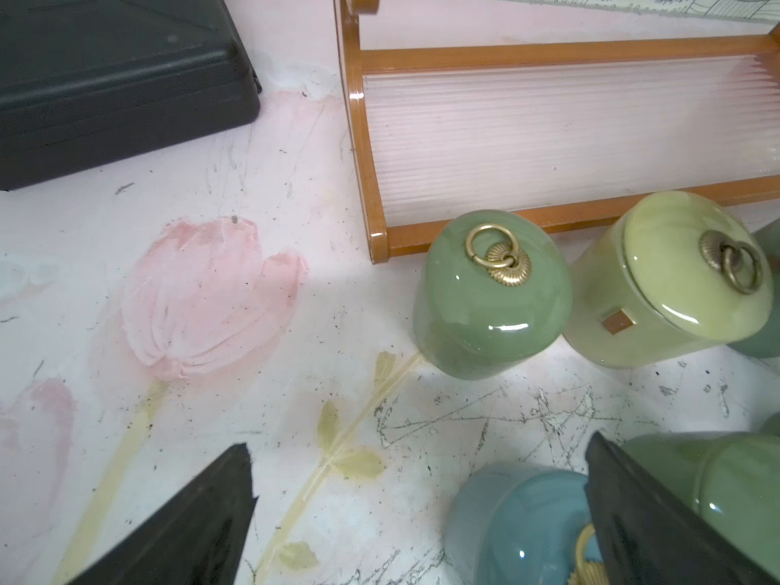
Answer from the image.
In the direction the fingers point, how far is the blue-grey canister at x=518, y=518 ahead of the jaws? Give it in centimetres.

1.3 cm

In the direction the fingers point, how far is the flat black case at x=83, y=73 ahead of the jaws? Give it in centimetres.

17.5 cm

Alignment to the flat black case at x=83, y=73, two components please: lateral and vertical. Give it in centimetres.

20.5 cm to the left, 9.1 cm up

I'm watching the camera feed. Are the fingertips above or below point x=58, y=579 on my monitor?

above

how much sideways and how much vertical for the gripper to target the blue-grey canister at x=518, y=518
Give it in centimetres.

3.6 cm to the right, 4.7 cm down

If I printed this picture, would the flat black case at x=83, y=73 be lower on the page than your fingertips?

no

